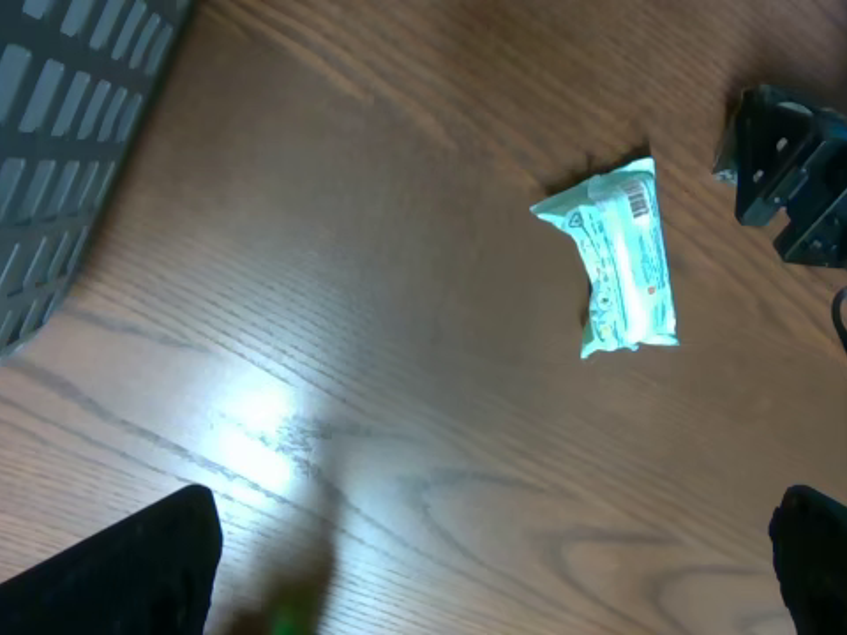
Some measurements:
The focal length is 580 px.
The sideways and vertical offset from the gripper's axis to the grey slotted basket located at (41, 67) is 15.1cm to the left and 6.4cm up.
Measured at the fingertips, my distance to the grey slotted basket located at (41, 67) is 21.4cm.
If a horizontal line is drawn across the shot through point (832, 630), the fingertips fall above it.
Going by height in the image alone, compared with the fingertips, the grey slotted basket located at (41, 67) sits higher.
